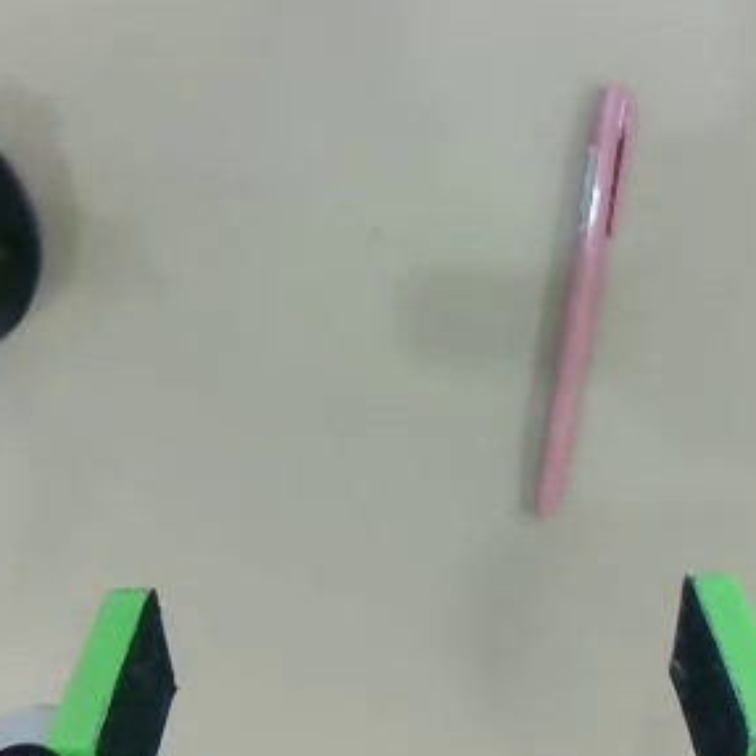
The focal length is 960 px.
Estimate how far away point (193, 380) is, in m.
0.33
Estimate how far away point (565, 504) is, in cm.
31.9
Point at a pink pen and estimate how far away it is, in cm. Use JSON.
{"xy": [609, 133], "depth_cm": 28.1}
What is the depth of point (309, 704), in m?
0.35
